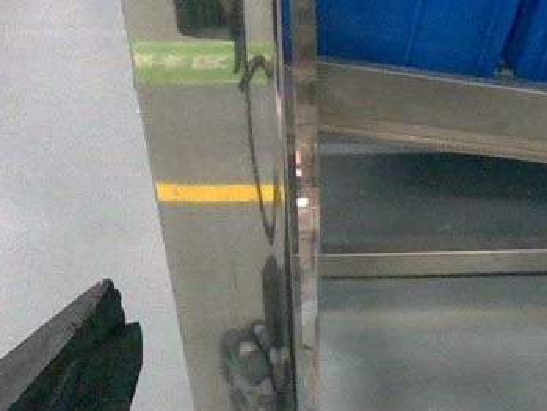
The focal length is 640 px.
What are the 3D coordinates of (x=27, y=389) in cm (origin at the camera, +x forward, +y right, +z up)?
(7.7, -2.8, -2.1)

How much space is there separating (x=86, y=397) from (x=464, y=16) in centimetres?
80.2

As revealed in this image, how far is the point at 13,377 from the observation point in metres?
0.08

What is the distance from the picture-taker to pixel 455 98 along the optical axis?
804 mm

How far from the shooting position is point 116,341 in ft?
0.32

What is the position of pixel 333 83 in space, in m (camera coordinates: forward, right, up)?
(0.804, 0.076, 0.158)

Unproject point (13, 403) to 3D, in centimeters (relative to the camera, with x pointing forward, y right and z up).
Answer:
(7.6, -2.9, -2.2)

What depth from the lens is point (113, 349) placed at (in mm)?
96

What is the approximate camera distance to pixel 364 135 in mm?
845

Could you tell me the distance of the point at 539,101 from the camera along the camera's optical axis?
0.80m

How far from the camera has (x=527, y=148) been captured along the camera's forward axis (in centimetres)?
84.5

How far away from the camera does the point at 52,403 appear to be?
80mm

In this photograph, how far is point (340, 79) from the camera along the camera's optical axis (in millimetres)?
798
